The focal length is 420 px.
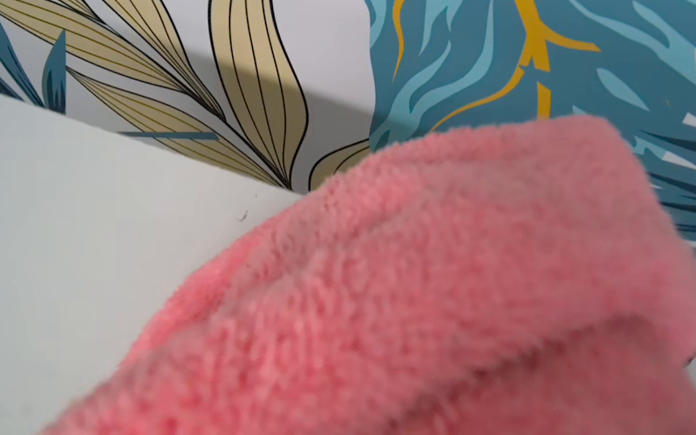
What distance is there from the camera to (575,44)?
265mm

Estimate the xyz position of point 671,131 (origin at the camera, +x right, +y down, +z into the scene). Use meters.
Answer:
(0.224, -0.056, 0.291)

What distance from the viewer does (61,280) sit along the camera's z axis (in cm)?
12.7

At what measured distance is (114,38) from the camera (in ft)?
1.191

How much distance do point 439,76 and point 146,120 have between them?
12.01 inches

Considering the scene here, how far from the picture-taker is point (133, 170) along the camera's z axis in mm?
148

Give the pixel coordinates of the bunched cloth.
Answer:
[402, 326]

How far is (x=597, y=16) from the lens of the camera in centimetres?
25.0

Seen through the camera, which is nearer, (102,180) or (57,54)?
(102,180)

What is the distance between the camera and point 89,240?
134 mm

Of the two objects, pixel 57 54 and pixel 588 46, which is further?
pixel 57 54

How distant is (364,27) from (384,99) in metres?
0.058

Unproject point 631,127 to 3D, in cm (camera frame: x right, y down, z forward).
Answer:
(20.0, -6.0, 29.7)

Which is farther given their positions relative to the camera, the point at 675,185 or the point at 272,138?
the point at 272,138

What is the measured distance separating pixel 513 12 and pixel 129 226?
0.813ft

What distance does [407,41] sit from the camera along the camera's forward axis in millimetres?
295

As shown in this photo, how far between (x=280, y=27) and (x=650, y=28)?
9.51 inches

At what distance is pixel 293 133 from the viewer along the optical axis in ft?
1.284
